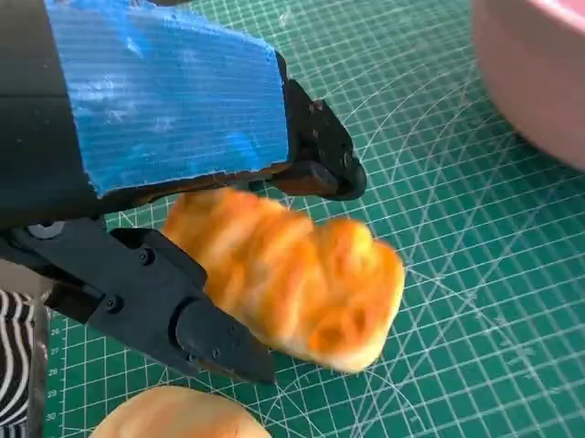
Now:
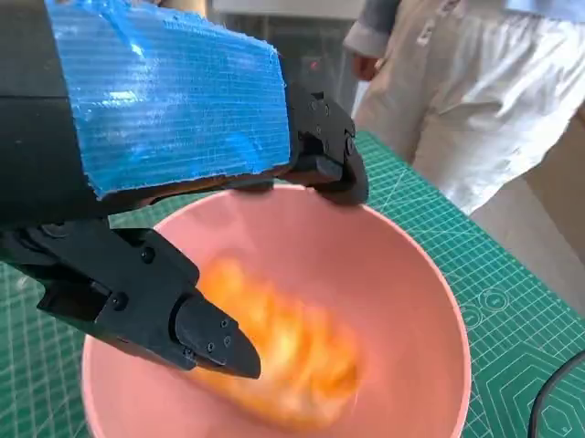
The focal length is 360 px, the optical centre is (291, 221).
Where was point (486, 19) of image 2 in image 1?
out of view
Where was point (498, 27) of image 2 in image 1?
out of view
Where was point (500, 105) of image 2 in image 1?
out of view
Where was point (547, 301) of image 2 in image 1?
out of view
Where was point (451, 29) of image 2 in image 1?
out of view
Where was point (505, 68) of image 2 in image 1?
out of view
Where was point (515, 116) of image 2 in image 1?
out of view
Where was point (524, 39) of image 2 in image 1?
out of view
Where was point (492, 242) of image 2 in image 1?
out of view
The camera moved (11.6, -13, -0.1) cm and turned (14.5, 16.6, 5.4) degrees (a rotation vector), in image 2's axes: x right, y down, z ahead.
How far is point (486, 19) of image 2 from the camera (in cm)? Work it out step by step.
Same point in image 1: out of view, so can't triangulate
Depth by eye: about 45.7 cm
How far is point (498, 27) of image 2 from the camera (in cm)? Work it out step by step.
Same point in image 1: out of view, so can't triangulate
Depth by eye: about 45.4 cm
